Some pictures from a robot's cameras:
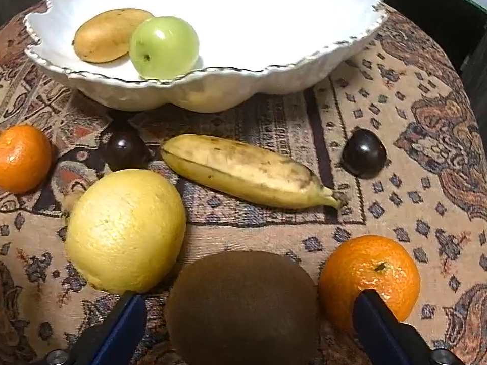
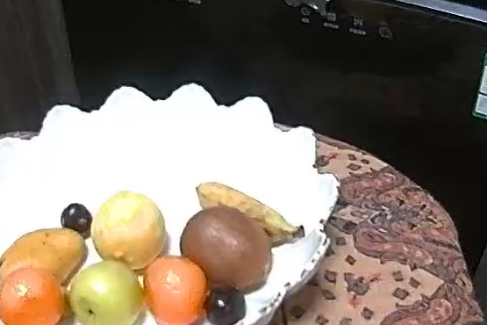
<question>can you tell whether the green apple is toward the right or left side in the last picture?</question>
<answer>left</answer>
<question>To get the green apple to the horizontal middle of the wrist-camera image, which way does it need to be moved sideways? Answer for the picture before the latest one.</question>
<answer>right</answer>
